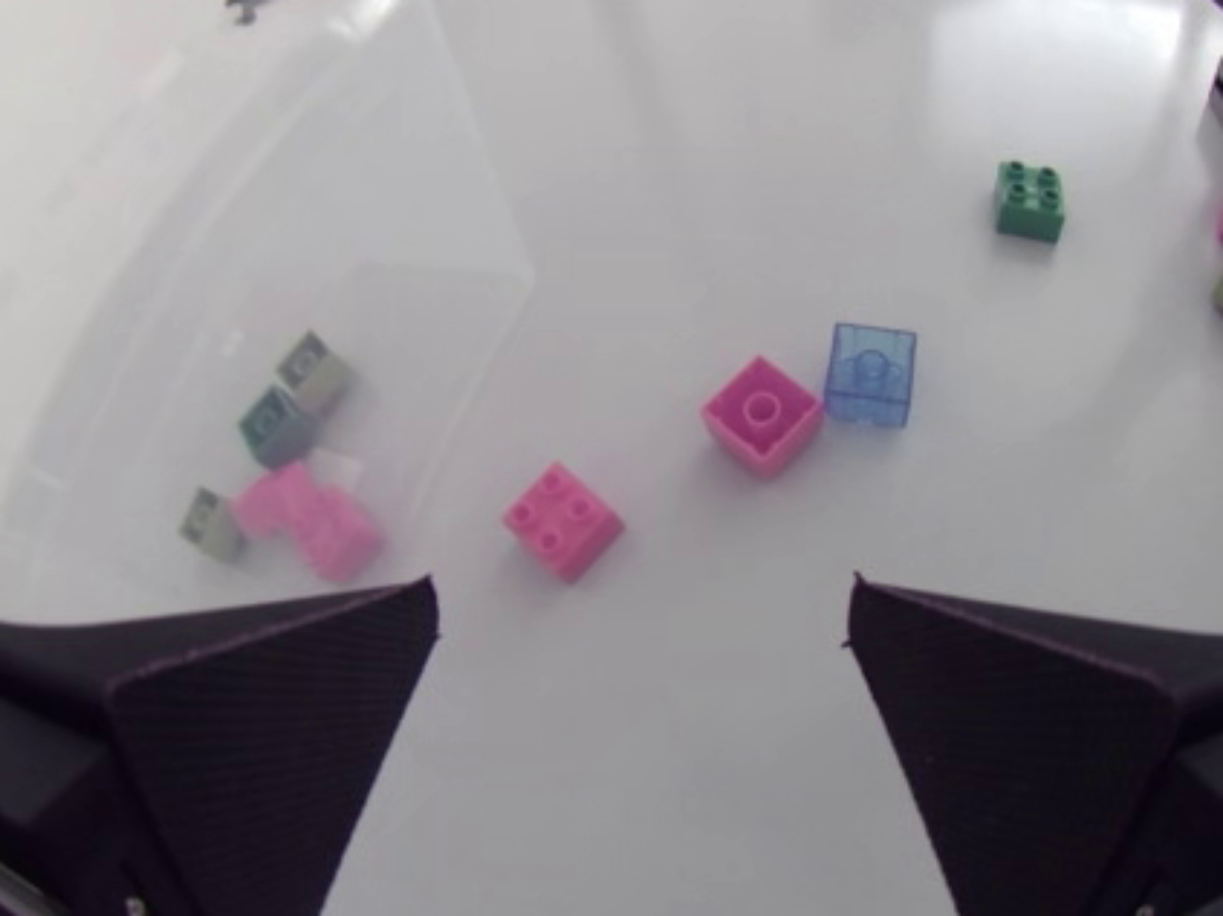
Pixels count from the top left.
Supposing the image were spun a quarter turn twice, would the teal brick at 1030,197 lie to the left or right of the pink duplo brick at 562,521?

left

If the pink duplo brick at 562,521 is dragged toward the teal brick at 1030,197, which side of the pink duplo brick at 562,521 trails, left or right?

left

